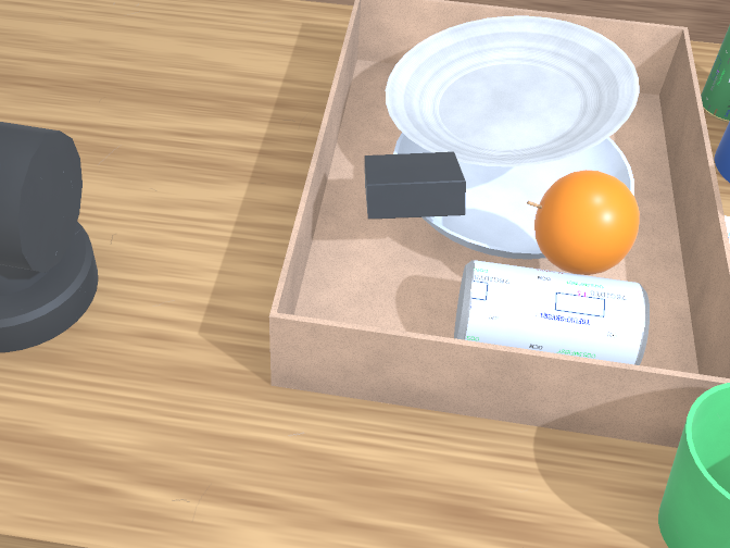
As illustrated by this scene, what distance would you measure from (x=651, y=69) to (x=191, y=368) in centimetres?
51.8

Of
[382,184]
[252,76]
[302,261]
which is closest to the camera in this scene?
[382,184]

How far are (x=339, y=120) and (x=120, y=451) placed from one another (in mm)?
359

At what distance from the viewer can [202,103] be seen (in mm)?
828

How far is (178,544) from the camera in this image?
53.7 cm

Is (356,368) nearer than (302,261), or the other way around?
(356,368)

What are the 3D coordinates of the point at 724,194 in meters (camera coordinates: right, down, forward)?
(0.308, -0.068, 0.783)

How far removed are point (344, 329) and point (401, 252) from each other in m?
0.160

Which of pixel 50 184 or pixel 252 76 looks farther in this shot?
pixel 252 76

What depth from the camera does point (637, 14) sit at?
3.690ft

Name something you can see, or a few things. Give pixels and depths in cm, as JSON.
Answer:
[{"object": "plate", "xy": [512, 90], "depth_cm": 76.3}, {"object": "box", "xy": [414, 185], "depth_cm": 62.4}, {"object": "can", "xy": [553, 312], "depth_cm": 59.6}]

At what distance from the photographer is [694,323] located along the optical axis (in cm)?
67.1

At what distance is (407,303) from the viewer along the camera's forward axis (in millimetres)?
673

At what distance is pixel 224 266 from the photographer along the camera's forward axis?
69.2cm

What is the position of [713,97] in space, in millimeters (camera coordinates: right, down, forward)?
(321, -163, 843)

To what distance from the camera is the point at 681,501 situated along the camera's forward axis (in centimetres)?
51.9

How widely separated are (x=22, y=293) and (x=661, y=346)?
1.503ft

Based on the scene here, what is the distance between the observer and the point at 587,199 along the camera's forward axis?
0.590 metres
